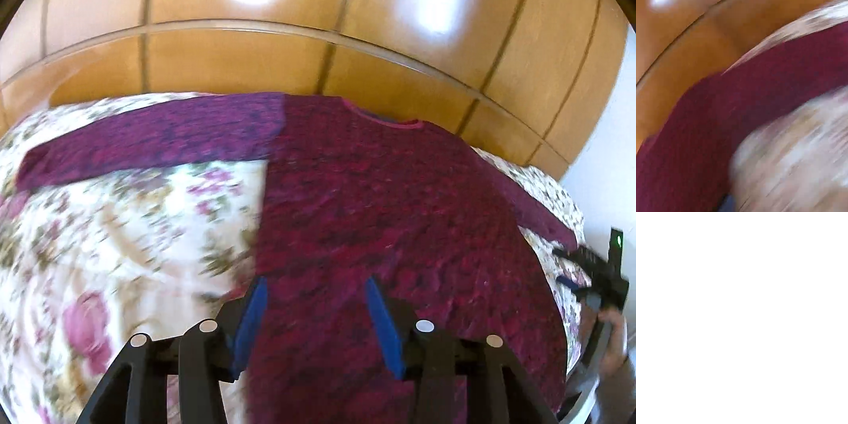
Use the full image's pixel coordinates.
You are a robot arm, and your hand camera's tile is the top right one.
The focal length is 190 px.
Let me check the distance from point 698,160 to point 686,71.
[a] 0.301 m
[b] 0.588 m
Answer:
[a] 0.301 m
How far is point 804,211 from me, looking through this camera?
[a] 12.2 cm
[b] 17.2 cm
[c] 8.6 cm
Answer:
[a] 12.2 cm
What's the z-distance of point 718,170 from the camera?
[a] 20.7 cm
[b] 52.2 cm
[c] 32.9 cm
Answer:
[a] 20.7 cm
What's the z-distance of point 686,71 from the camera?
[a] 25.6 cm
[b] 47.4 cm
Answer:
[b] 47.4 cm
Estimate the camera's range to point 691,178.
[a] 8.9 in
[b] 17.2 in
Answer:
[a] 8.9 in
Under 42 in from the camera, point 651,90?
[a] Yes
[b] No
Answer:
[a] Yes
